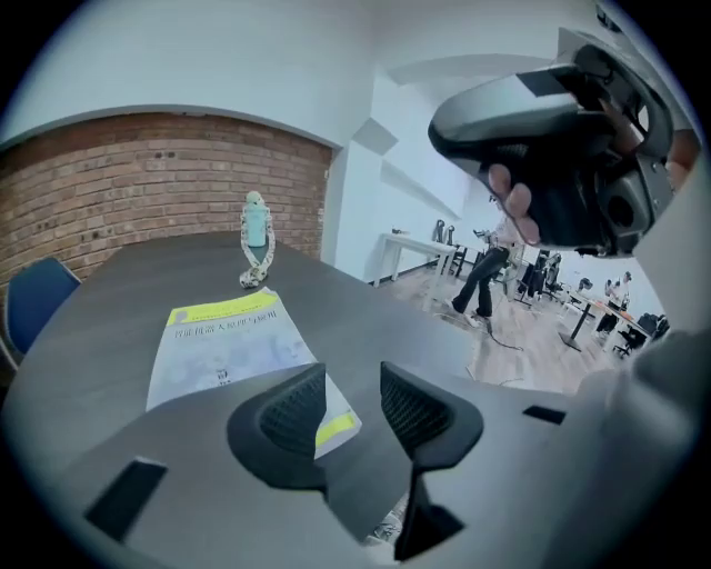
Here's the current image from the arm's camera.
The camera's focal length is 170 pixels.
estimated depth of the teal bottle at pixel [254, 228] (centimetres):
63.2
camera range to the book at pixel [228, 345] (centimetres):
18.2
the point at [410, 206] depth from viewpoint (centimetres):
246.7
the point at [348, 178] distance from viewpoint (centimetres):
121.6
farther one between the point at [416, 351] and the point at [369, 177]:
point at [369, 177]
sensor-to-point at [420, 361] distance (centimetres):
22.2
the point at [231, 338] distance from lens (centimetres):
19.3
